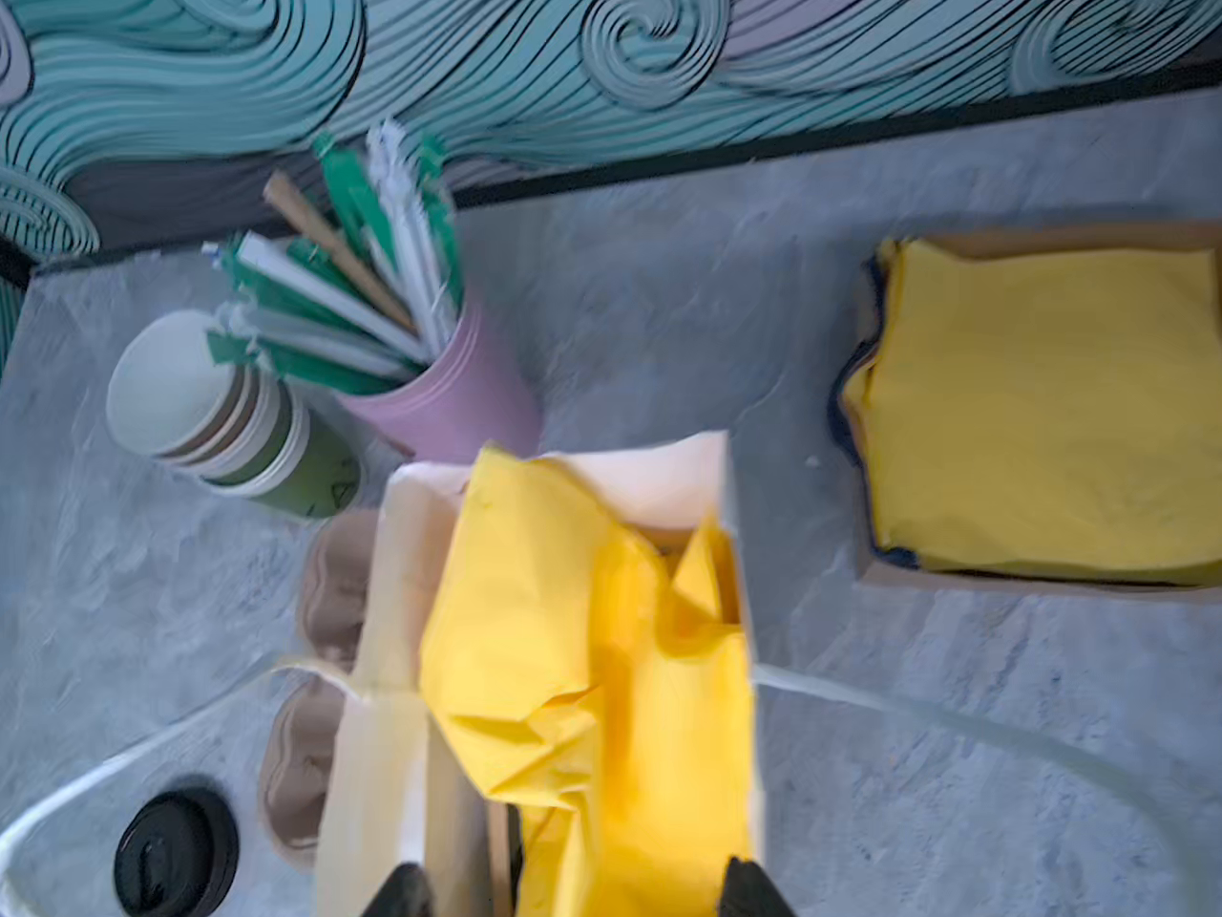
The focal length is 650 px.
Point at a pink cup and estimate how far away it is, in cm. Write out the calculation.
Position in the image: (466, 405)
Edges: (406, 449), (513, 363)
Size in the image = √((513 - 406)² + (449 - 363)²) = 137 px
True size ≈ 8.9 cm
Depth = focal length · true size / size in the image = 650 · 8.9 / 137 = 42.2 cm
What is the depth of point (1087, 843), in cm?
36.3
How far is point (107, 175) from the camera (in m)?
0.627
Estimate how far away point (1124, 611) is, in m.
0.388
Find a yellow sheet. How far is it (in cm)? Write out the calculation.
Position in the image: (580, 651)
Edges: (472, 780), (751, 780)
Size in the image = 751 - 472 = 279 px
True size ≈ 9.8 cm
Depth = focal length · true size / size in the image = 650 · 9.8 / 279 = 22.8 cm
